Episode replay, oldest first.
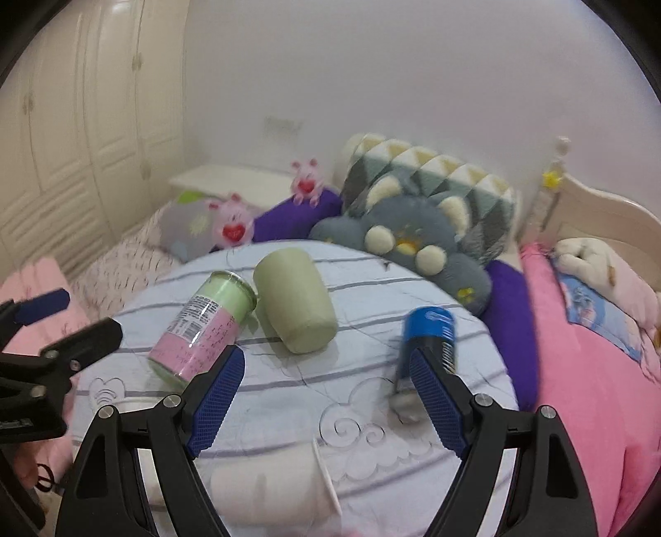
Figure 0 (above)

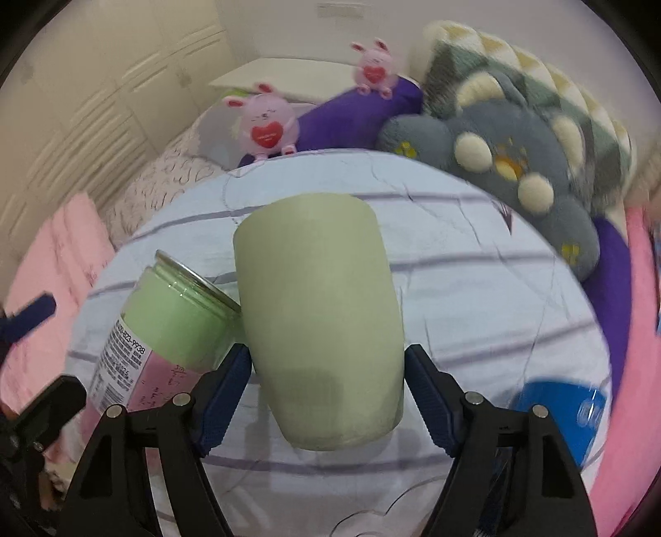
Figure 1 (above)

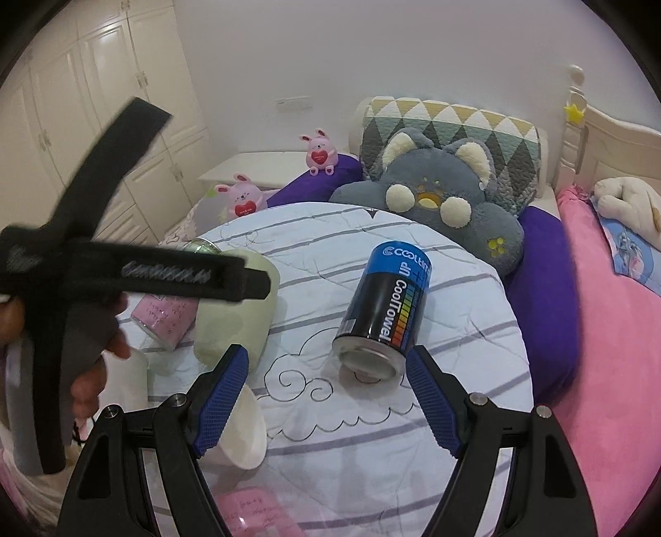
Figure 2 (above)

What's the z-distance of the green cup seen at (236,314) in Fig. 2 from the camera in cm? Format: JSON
{"estimate_cm": 21.2}
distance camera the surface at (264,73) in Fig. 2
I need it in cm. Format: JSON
{"estimate_cm": 101.8}
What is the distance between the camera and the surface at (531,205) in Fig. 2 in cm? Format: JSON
{"estimate_cm": 56.9}
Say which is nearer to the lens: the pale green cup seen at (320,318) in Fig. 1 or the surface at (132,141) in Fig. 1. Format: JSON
{"estimate": "pale green cup seen at (320,318) in Fig. 1"}
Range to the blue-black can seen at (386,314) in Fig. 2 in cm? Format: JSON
{"estimate_cm": 18.0}
